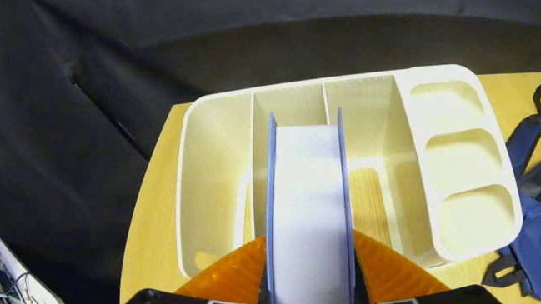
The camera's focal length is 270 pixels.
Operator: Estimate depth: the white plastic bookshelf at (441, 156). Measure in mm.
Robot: 239 millimeters
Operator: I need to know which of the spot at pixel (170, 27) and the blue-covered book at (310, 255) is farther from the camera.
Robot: The spot at pixel (170, 27)
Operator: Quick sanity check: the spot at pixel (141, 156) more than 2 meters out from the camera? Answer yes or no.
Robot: No
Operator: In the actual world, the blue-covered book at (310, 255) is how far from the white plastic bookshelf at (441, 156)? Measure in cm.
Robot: 21.2 centimeters
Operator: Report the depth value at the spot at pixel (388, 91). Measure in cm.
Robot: 27.6 centimeters
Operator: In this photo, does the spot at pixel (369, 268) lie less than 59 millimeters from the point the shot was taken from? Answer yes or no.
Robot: No
